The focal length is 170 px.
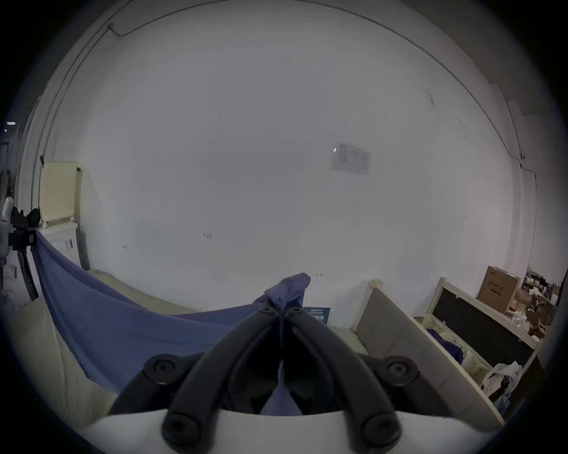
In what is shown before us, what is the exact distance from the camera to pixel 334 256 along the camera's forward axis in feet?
2.794

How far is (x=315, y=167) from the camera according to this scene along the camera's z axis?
774 mm

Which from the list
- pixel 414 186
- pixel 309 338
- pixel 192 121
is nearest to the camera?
pixel 309 338

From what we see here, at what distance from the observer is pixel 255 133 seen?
0.729 metres

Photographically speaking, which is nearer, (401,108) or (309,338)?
(309,338)

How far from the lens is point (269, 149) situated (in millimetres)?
748

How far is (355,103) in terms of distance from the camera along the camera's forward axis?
0.713m

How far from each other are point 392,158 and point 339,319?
1.021m

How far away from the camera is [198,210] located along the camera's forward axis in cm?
77.5

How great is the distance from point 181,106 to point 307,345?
1122 millimetres

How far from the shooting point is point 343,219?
823mm

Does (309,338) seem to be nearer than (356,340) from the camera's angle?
Yes

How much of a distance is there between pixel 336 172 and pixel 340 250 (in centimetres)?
39.9

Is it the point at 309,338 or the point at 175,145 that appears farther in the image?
the point at 175,145

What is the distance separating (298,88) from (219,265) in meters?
1.032

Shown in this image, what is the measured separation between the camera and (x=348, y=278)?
0.876 meters

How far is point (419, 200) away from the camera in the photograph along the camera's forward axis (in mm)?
827

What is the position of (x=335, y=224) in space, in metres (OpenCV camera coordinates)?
(0.258, -0.017, 0.824)

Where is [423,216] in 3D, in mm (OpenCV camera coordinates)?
(901, -71, 845)

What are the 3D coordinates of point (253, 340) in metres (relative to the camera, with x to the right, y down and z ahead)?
(-0.014, 0.052, 0.065)

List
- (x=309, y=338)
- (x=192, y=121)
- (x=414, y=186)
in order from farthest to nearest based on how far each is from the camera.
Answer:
(x=414, y=186) > (x=192, y=121) > (x=309, y=338)

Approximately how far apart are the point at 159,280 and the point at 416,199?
166.8 cm

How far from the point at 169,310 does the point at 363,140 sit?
143.4cm
